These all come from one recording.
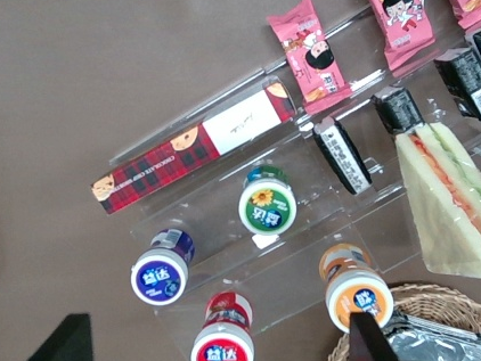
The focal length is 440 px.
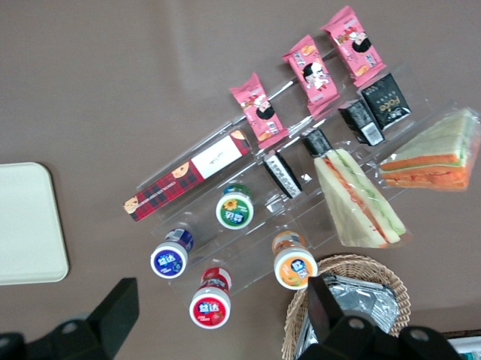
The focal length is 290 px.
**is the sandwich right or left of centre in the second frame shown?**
Right

